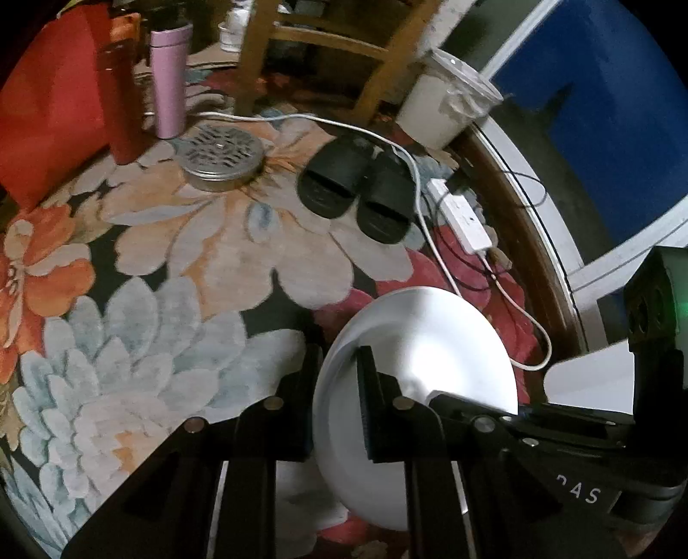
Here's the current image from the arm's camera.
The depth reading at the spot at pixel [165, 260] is 29 cm.
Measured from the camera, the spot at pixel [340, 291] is 36 cm away.
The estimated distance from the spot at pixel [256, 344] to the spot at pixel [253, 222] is 17 cm.
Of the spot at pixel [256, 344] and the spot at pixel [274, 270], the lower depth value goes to the spot at pixel [256, 344].
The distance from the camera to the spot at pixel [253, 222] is 35 cm.
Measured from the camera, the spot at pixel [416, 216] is 48 cm away.
